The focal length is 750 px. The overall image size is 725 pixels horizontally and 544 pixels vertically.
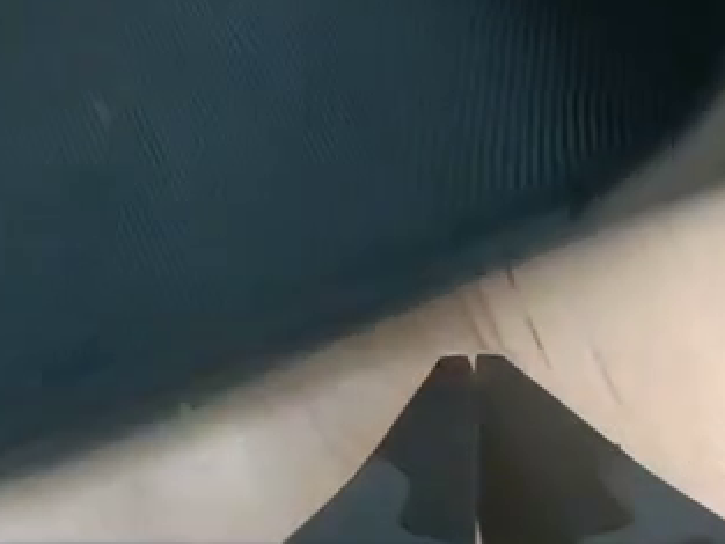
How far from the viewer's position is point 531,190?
129 mm

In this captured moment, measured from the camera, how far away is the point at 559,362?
131mm

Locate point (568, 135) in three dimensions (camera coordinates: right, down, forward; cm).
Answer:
(3.7, -2.4, 13.1)

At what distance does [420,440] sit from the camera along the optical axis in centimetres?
7.7

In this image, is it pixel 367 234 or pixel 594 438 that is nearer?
pixel 594 438

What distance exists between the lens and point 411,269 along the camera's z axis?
4.99 inches

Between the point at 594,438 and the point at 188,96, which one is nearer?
the point at 594,438

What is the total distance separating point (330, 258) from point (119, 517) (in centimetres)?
5.4

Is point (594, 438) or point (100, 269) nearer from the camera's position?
point (594, 438)

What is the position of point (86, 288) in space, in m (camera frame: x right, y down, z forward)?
(-0.046, 0.003, 0.129)

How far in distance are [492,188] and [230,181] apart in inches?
1.81

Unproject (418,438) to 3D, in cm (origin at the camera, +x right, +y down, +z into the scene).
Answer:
(0.6, 1.7, 7.7)

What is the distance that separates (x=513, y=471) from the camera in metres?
0.077

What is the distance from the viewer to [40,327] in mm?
128

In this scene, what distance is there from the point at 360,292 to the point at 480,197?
0.088 feet

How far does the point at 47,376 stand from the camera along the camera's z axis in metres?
0.125

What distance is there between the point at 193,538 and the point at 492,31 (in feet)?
0.339

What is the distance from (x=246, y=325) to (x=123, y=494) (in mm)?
34

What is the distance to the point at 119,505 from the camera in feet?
0.413

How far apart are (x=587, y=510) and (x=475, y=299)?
7.3 centimetres

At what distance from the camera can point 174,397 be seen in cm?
12.5
